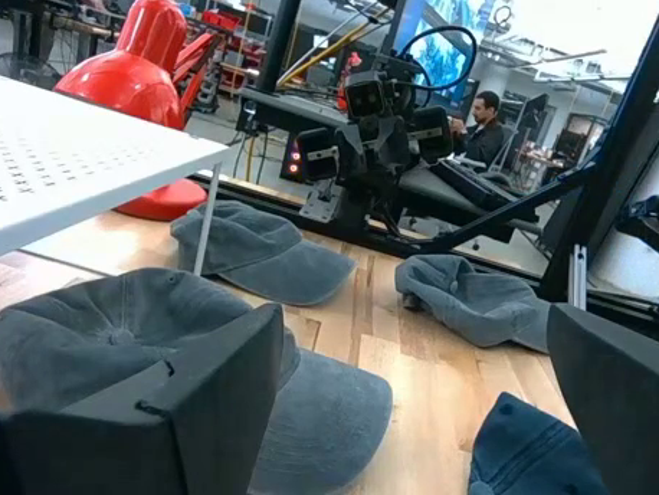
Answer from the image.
gripper-frame vertical shift to the grey hat at (56,373): 11.3 centimetres down
the grey hat at (56,373) offset from the fingertips along pointing direction: 13.3 centimetres
the grey hat at (56,373) horizontal offset from tool tip: 20.0 centimetres left
